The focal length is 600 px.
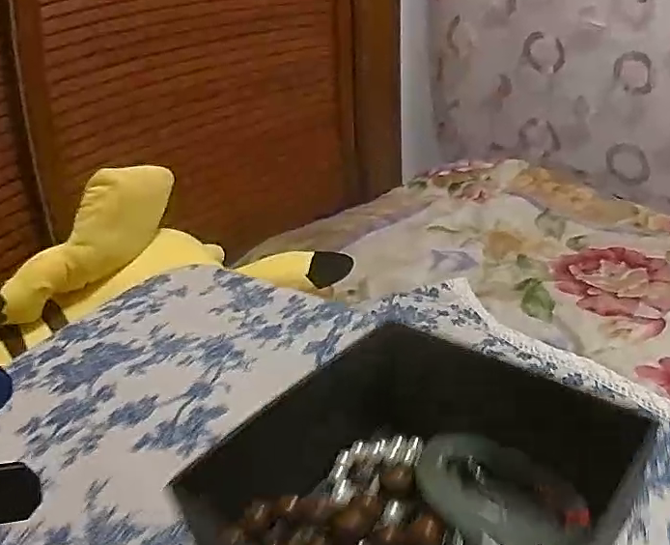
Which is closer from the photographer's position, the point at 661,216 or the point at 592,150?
the point at 661,216

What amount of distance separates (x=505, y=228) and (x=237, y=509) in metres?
1.035

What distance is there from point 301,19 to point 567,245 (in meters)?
0.713

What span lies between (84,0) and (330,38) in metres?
0.580

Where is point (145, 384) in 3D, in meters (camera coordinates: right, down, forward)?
(-0.118, 0.062, 0.349)

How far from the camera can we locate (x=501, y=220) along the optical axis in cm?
118.7

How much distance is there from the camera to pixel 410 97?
2273mm

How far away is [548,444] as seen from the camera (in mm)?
218

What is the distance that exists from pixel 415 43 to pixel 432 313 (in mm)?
1702

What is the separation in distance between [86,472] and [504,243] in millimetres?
961

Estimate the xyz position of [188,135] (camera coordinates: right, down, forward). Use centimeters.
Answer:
(-26.6, -25.1, 103.3)

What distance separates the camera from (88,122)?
86.7 centimetres

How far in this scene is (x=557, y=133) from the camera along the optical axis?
1.978 m

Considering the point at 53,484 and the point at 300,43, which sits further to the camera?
the point at 300,43

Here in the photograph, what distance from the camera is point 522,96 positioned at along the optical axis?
201.6 centimetres

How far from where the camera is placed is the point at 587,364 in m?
0.725

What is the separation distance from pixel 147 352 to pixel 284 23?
928 millimetres

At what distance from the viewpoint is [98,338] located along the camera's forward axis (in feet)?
1.343

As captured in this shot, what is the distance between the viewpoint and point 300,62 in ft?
3.924

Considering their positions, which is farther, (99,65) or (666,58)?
(666,58)

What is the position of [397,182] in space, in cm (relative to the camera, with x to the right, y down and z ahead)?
(23.3, -35.9, 233.3)

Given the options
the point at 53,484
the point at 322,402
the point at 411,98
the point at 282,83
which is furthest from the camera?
the point at 411,98

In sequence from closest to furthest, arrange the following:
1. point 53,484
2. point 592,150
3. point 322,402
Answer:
point 322,402 → point 53,484 → point 592,150
